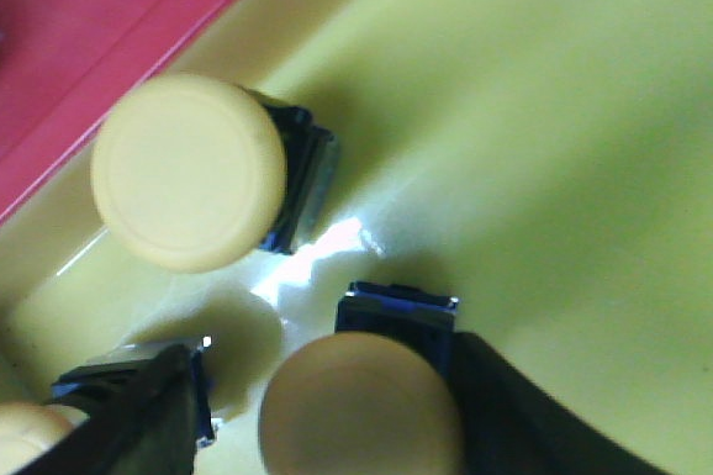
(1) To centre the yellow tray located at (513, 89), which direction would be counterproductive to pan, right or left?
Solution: left
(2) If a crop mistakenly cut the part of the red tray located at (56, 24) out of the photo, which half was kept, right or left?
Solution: right
